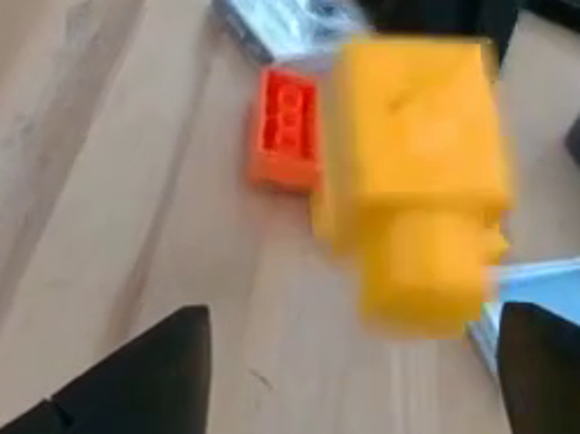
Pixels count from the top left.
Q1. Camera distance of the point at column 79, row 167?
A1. Depth: 33.9 centimetres.

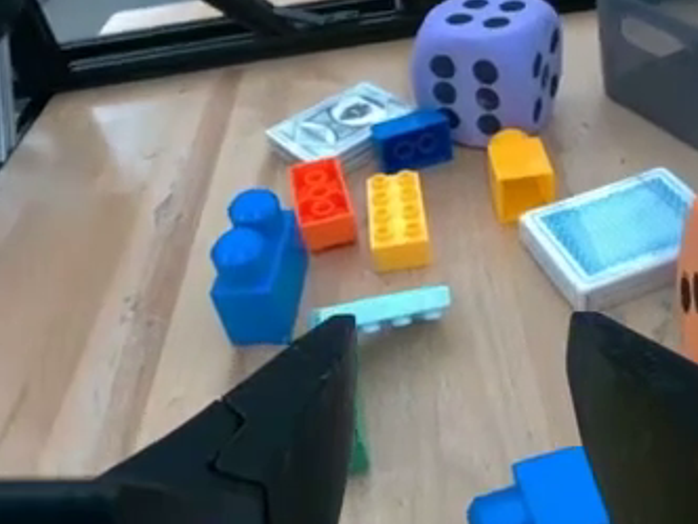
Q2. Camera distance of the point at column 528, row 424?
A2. Depth: 29.3 centimetres.

